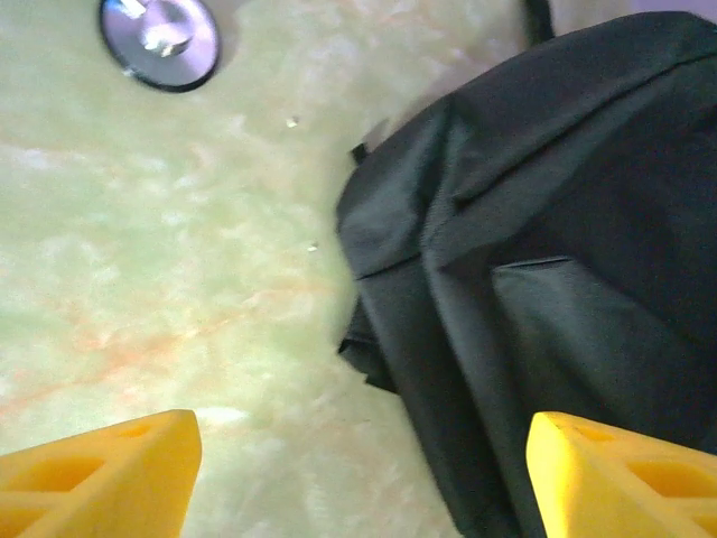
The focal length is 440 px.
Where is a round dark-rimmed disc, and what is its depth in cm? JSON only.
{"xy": [165, 44], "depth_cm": 17.3}
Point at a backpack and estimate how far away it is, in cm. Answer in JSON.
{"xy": [529, 238], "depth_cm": 20.3}
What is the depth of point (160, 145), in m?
0.180
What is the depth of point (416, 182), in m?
0.188
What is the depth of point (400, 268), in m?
0.202
